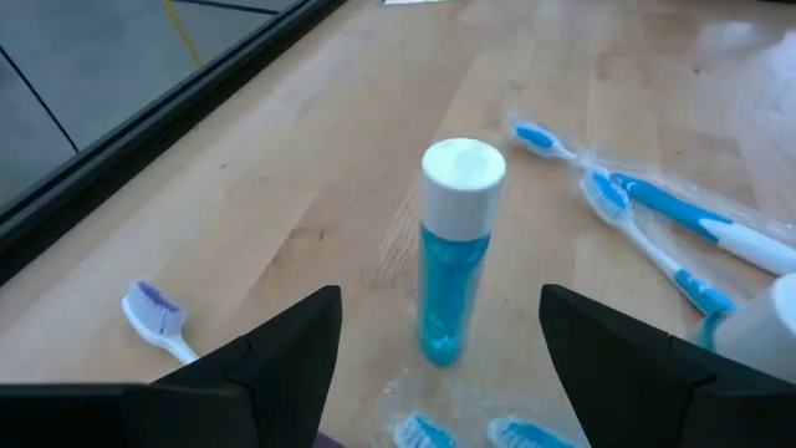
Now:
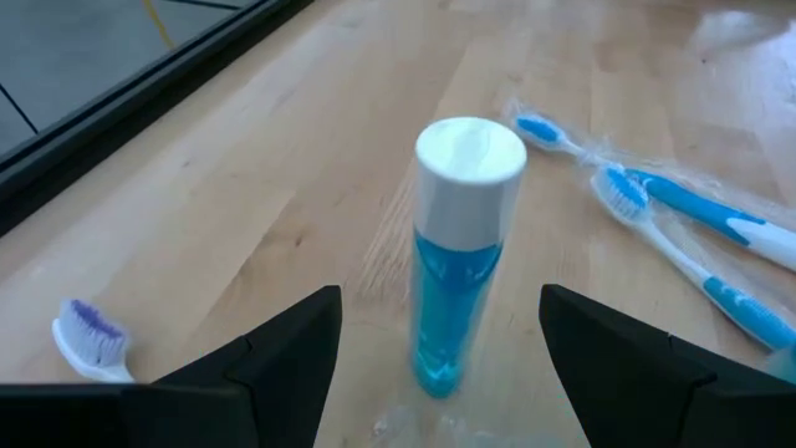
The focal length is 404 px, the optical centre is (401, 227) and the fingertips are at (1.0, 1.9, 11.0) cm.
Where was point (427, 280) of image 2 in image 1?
[432, 269]
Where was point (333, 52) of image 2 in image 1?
[350, 63]
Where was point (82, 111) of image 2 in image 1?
[130, 122]
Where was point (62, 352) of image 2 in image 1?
[132, 324]
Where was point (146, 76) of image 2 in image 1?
[183, 89]
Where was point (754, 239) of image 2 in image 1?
[722, 237]
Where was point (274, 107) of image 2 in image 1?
[297, 116]
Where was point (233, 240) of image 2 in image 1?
[265, 234]
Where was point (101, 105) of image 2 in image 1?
[146, 115]
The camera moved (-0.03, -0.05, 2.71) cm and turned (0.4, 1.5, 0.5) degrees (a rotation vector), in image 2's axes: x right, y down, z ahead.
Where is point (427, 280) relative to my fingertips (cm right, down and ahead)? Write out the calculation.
Match in image 1: (432, 269)
Lens distortion: small, but the parallax is too slight for a reliable depth
Depth ≈ 9.7 cm
Right of the camera = (x - centre x) · depth / focal length = (427 - 401) · 9.7 / 404 = 0.6 cm
Down from the camera = (y - centre y) · depth / focal length = (280 - 227) · 9.7 / 404 = 1.3 cm
From the fingertips = (right, down, depth) - fingertips = (0.6, 1.3, 9.7) - (1.0, 1.9, 11.0) = (-0.4, -0.6, -1.3) cm
Between the fingers? maybe
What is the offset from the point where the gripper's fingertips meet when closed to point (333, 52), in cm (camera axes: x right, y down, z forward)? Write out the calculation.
Match in image 1: (350, 63)
Lens distortion: small
Corrected for the turn = (350, 63) rotated by (-0.4, -1.5, -0.5) degrees = (338, 66)
Shift in y = 66 - 52 = 14 px
Pixels from centre = 66 - 227 = -161 px
Depth = (focal length · move down - pixels from centre · move ahead) / shift = (404 · (-0.05) - (-161) · 2.71) / 14 = (-20.2 - (-436.31)) / 14 = 416.11 / 14 = 29.7 cm
Right of the camera = (x - centre x) · depth / focal length = (333 - 401) · 29.7 / 404 = -5.0 cm
Down from the camera = (y - centre y) · depth / focal length = (52 - 227) · 29.7 / 404 = -12.9 cm
From the fingertips = (right, down, depth) - fingertips = (-5.0, -12.9, 29.7) - (1.0, 1.9, 11.0) = (-6.0, -14.8, 18.7) cm
Between the fingers? no
